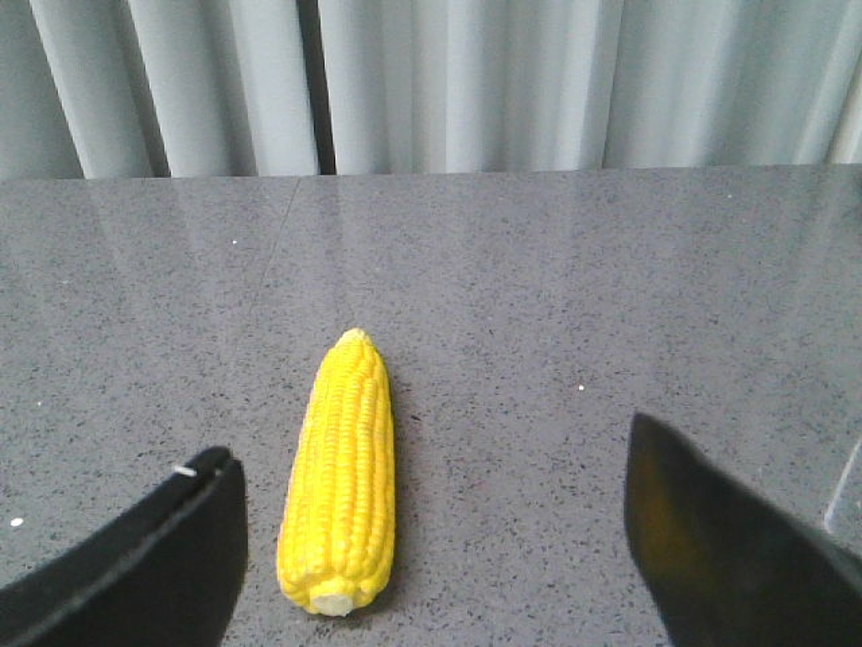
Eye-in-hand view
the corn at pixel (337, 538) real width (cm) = 4.9
